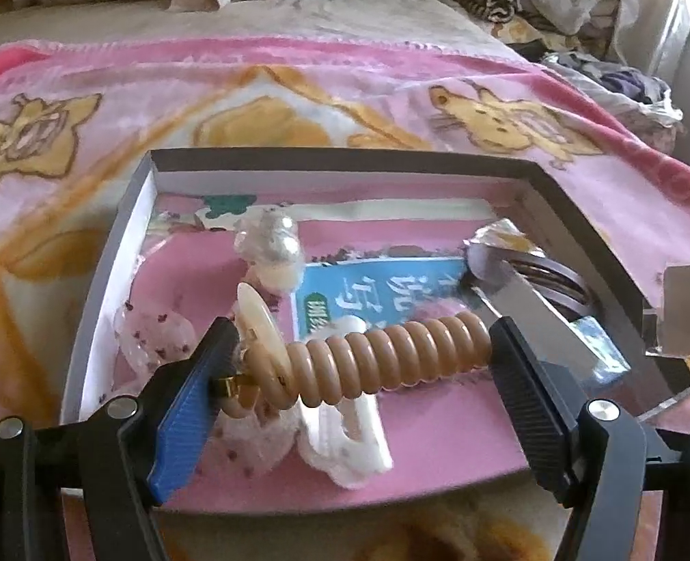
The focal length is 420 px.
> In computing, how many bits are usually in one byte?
Eight bits
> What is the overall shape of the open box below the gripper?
The box is rectangular with low sides.
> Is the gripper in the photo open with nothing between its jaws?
No, it isn't
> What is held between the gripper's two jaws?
A beige, coiled spiral item
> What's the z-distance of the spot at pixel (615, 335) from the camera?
around 231 mm
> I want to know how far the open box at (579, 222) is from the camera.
around 270 mm
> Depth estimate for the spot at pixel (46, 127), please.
around 328 mm
